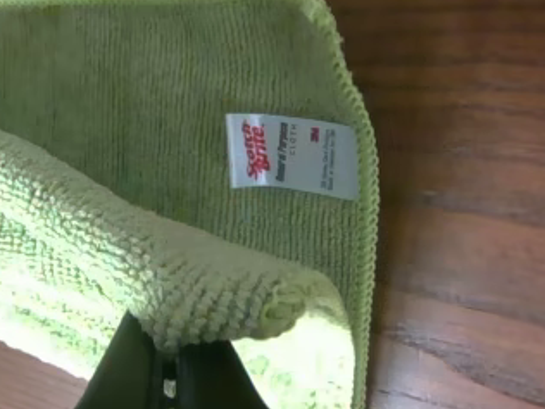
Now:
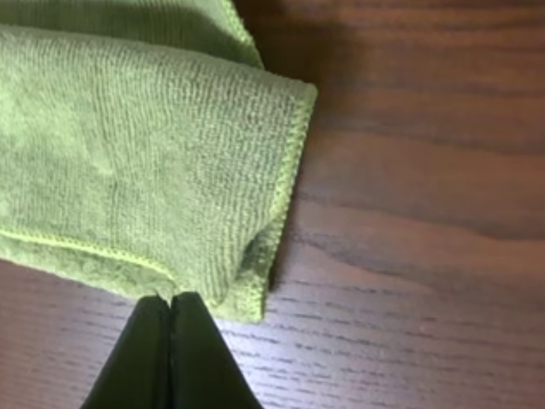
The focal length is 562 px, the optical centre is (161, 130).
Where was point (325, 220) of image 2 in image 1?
[447, 322]
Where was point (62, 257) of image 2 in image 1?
hidden
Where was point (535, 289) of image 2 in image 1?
out of view
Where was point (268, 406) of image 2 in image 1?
out of view
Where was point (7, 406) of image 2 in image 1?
out of view
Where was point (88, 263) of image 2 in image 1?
hidden
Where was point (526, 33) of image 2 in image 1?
out of view
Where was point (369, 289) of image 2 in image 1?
out of view
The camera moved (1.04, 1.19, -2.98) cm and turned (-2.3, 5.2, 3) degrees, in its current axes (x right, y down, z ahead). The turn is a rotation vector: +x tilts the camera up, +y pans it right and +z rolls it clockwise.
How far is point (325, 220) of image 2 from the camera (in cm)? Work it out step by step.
Same point in image 1: (447, 322)
Lens distortion: small
Corrected for the turn = (447, 322) rotated by (2.3, -5.2, -3) degrees = (391, 277)
Shift in x = 391 − 325 = 66 px
Pixels from centre = 391 − 161 = 230 px
Depth = (focal length × move right − pixels from centre × move ahead) / shift = (562 × 1.04 − 230 × (-2.98)) / 66 = (584.48 − (-685.4)) / 66 = 1269.88 / 66 = 19.2 cm
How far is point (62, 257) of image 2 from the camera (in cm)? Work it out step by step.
Same point in image 1: hidden, so can't triangulate
Estimated depth ≈ 22.1 cm
